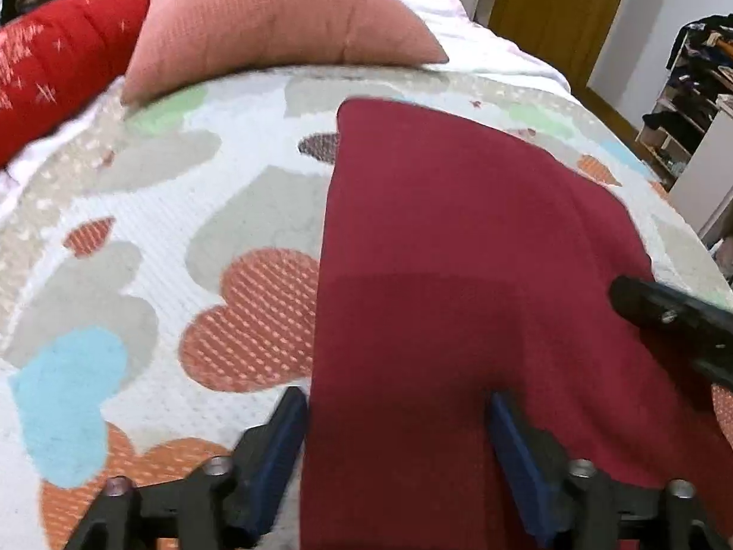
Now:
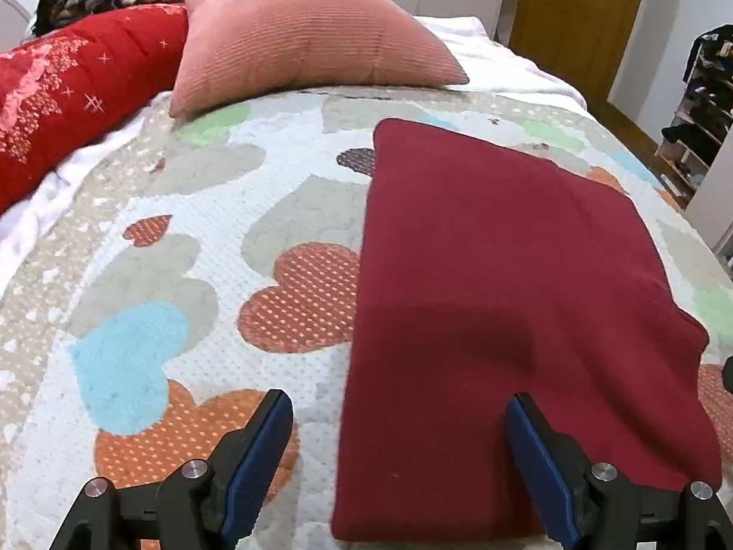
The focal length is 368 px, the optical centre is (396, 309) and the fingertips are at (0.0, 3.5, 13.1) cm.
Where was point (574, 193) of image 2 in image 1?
[563, 185]
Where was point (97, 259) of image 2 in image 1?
[37, 273]
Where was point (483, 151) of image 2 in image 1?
[461, 134]
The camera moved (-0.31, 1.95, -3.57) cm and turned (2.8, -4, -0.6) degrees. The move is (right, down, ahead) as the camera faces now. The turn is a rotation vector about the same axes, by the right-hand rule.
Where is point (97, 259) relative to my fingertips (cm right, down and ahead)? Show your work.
Match in image 1: (37, 273)
Lens distortion: noticeable, but triangulation still works here
Without the rotation = (37, 273) rotated by (-2.8, 4, 0.6) degrees = (85, 289)
Disparity in y = 289 − 259 = 30 px
Pixels from centre = 289 − 309 = -20 px
Depth = (focal length × move down − pixels from centre × move ahead) ÷ disparity = (368 × 1.95 − (-20) × (-3.57)) ÷ 30 = (717.6 − 71.4) ÷ 30 = 646.2 ÷ 30 = 21.5 cm
Right of the camera ≈ -23.4 cm
Down from the camera ≈ -4.0 cm
Offset = (right, down, depth) − fingertips = (-23.4, -4.0, 21.5) − (0.0, 3.5, 13.1) = (-23.4, -7.5, 8.4) cm
Between the fingers? no
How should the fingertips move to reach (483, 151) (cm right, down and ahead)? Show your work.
Match in image 1: (461, 134)
Lens distortion: too large to triangulate
Depth by eye ≈ 21.6 cm
Right of the camera ≈ 5.5 cm
Down from the camera ≈ -10.1 cm
Offset = (right, down, depth) − fingertips = (5.5, -10.1, 21.6) − (0.0, 3.5, 13.1) = (5.5, -13.6, 8.5) cm
Between the fingers? no
